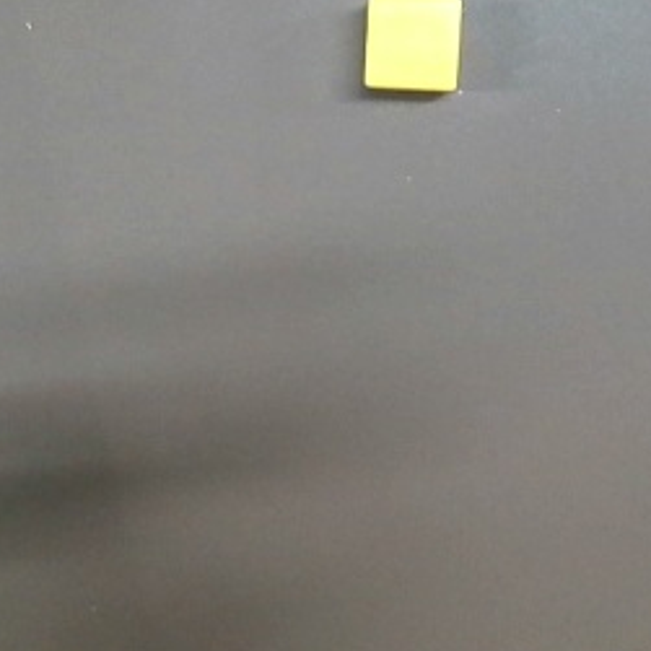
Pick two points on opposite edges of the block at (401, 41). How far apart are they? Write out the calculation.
Physical size ≈ 5.1 cm
Endpoints: (366, 39), (459, 45)
Apparent size = sqrt((459 - 366)^2 + (45 - 39)^2) = 93 px
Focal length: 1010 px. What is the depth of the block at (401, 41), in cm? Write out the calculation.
Depth = focal length * physical size / apparent size = 1010 * 5.1 / 93 = 55.4 cm
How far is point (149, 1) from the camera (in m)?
0.586
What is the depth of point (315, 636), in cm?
66.7
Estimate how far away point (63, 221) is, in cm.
61.4
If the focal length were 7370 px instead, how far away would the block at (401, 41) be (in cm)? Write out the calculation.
Depth = focal length * physical size / apparent size = 7370 * 5.1 / 93 = 404.2 cm
